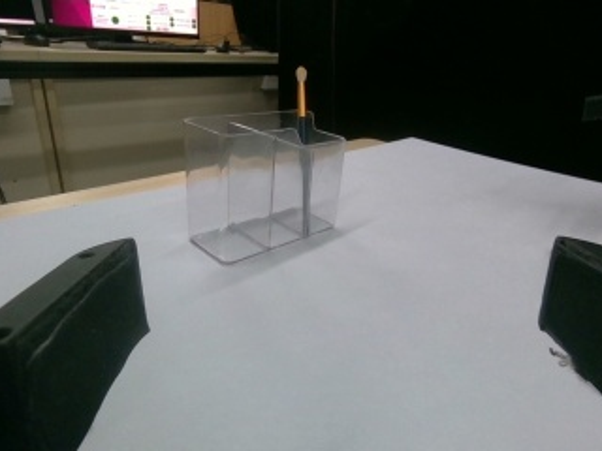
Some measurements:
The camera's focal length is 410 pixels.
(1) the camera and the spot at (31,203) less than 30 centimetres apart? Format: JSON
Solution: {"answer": false}
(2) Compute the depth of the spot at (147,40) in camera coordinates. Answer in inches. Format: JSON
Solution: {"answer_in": 67.1}
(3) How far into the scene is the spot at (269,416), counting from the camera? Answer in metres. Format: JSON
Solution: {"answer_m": 0.191}
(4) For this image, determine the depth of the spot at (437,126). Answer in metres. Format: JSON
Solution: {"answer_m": 1.451}
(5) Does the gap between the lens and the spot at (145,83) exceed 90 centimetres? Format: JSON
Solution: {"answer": true}
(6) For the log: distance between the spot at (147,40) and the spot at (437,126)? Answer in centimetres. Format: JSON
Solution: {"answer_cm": 123.8}
